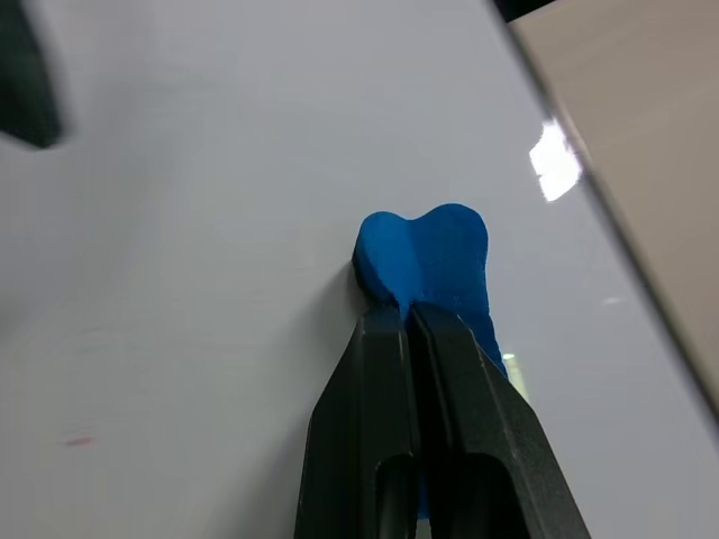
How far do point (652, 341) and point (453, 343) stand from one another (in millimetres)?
88

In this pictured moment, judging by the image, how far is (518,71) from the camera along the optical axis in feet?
0.57

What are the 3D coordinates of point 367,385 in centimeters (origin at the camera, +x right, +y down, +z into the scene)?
(0.2, 1.7, 6.6)

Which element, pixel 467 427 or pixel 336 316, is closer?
pixel 467 427

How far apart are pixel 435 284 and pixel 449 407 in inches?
2.00

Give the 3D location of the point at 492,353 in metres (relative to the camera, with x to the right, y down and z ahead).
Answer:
(0.033, 0.020, 0.106)

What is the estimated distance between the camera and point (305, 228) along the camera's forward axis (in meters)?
0.14

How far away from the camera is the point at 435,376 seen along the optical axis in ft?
0.22

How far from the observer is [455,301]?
109 mm

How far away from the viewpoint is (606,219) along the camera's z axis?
0.14 meters

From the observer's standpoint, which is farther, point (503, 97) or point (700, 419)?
point (503, 97)

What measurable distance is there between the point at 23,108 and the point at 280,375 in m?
0.08

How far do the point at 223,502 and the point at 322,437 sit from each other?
5.2cm

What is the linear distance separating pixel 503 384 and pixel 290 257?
3.10 inches

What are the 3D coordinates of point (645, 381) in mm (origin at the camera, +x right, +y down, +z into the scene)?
(81, 31, 121)

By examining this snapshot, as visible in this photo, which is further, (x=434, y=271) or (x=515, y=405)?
(x=434, y=271)

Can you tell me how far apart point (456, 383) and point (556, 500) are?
1.9 cm

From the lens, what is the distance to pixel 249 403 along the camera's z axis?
110 mm

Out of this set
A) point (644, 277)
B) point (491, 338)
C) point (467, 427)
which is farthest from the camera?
point (644, 277)

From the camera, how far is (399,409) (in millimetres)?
63

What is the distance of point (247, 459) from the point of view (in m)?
0.10

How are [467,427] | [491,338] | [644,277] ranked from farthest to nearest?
[644,277] > [491,338] > [467,427]

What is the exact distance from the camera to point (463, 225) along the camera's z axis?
11.5cm
